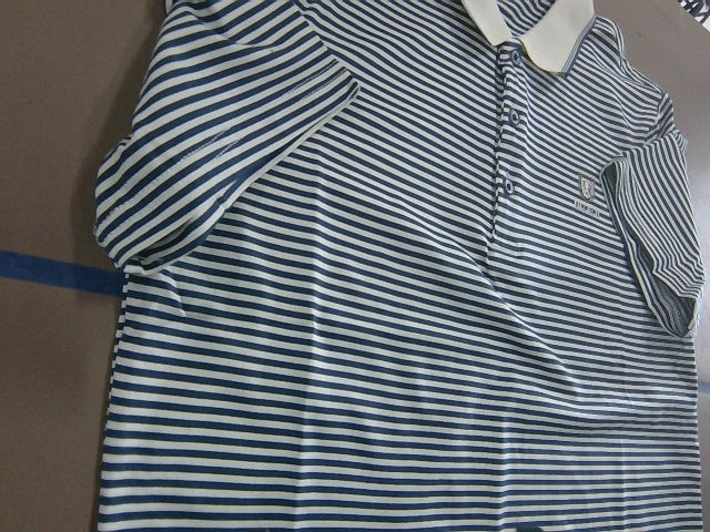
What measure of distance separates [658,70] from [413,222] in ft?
1.214

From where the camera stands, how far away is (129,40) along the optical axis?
23.2cm

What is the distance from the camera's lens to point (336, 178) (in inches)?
10.95

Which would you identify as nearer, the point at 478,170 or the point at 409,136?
the point at 409,136

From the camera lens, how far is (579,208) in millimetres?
399

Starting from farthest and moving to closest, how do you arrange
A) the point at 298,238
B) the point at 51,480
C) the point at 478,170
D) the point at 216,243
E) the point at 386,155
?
the point at 478,170
the point at 386,155
the point at 298,238
the point at 216,243
the point at 51,480

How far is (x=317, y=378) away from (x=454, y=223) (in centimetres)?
13.5

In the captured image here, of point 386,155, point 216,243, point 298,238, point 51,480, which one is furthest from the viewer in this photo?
point 386,155

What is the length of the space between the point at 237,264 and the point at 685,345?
0.413 meters

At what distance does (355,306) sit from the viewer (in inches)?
10.65

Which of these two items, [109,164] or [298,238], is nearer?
[109,164]

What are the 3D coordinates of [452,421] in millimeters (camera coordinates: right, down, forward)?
(55, 86, 292)

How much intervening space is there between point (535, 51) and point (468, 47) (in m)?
0.065

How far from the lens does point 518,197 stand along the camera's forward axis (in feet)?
1.172

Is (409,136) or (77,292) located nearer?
(77,292)

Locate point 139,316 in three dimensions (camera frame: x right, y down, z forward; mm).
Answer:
(-90, 20, 216)

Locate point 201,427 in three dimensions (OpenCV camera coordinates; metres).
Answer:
(-0.067, 0.068, 0.223)

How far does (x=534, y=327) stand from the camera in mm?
347

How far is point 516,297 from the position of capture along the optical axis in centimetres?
34.1

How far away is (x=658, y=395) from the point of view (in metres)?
0.419

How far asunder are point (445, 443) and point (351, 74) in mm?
213

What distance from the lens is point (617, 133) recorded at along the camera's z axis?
439mm

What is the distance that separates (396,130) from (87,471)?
0.763ft
